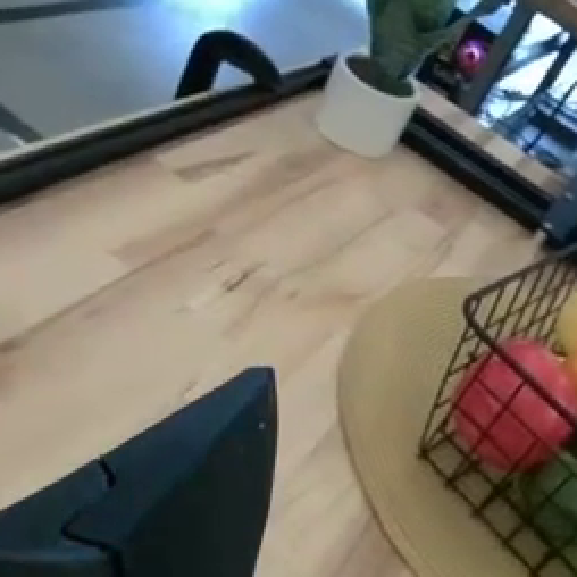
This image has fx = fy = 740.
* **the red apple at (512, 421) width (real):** 7.7 cm.
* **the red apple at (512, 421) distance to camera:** 44.2 cm.
